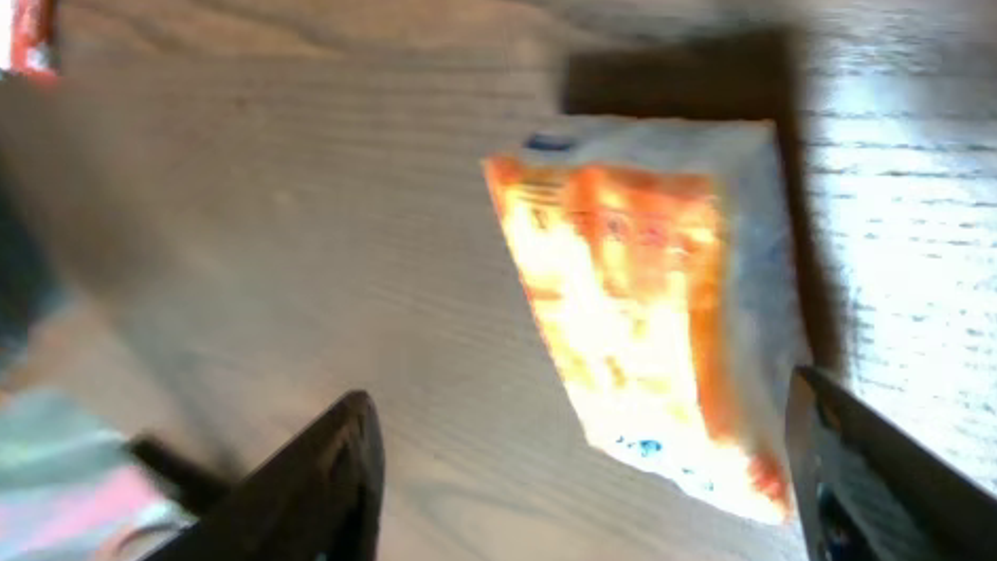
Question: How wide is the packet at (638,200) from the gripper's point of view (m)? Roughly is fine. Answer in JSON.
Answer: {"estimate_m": 0.05}

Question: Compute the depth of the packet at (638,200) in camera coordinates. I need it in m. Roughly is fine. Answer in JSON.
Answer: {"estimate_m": 0.11}

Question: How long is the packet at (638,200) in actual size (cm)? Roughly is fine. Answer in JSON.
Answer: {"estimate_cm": 8}

